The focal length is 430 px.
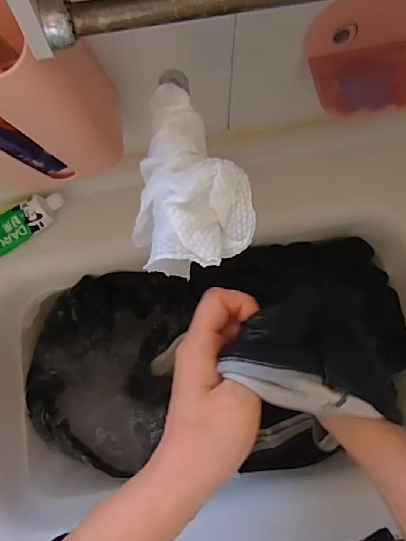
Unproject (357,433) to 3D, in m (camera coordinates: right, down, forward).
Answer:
(0.117, 0.124, 0.323)

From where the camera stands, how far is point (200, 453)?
0.783ft

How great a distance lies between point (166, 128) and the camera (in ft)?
0.928

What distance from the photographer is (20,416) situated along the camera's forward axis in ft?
1.701

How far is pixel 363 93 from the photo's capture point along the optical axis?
0.442 m

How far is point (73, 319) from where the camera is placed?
0.559m

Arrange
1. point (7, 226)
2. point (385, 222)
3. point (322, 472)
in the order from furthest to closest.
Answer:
point (385, 222)
point (7, 226)
point (322, 472)

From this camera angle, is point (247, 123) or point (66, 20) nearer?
point (66, 20)

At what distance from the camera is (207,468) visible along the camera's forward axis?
237 millimetres

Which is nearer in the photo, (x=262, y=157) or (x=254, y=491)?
(x=254, y=491)

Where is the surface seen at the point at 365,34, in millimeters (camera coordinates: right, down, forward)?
(158, -228, 418)

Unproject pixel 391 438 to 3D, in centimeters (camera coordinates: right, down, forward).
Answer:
(13.9, 12.4, 31.5)

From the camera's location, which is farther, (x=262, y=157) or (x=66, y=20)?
(x=262, y=157)

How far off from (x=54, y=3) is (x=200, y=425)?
255mm

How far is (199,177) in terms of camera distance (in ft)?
0.836

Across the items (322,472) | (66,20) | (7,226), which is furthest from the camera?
(7,226)

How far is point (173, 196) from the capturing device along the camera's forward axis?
255mm

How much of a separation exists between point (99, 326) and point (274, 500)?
29.5 cm

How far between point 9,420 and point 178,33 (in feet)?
1.568

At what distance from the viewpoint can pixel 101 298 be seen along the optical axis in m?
0.557

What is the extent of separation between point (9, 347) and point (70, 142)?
28.2 centimetres

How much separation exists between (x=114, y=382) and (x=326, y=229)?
34.5cm

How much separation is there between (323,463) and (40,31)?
476mm
